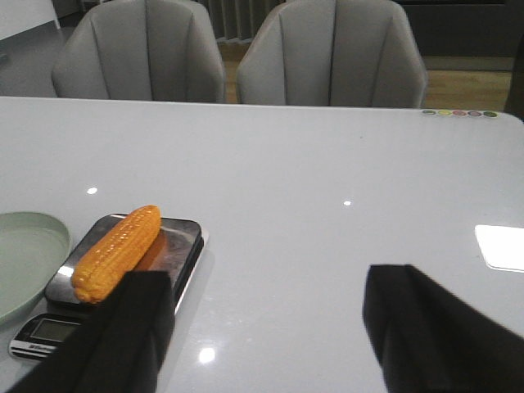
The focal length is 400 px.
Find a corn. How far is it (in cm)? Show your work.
Position in the image: (117, 253)
Endpoints: (76, 295), (159, 209)
Size in pixels = sqrt((159 - 76)**2 + (295 - 209)**2) = 120 px
Actual size ~ 12.8 cm
Distance from the camera = focal length * actual size / size in pixels = 400 * 12.8 / 120 = 42.7 cm
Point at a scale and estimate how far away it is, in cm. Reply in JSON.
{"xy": [173, 253], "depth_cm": 45.5}
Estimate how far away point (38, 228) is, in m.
0.544
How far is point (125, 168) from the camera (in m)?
0.688
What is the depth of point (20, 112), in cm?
91.0
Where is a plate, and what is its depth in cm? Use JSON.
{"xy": [35, 241], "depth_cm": 53.0}
